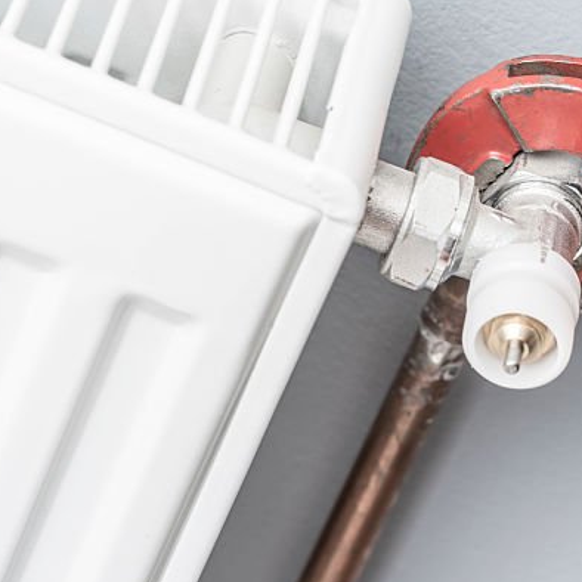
Operator: Estimate how far the radiator valve near (494, 253) lies from point (556, 228) in the physical scene.
Robot: roughly 2.4 cm
Operator: In terms of distance to the camera, which is greater: point (538, 464) or the white plastic valve cap near (522, 297)?
Robot: point (538, 464)
Operator: Can you tell how far the radiator valve near (494, 253) is from the camera?
Robot: roughly 53.6 cm
Operator: I want to know how far point (176, 333) is from the camera.
Robot: roughly 51.9 cm
Operator: Camera-to-point (24, 155) range?
Robot: roughly 49.2 cm
Operator: From where this photo was taken, how far away is point (556, 228)?
Robot: roughly 55.1 cm
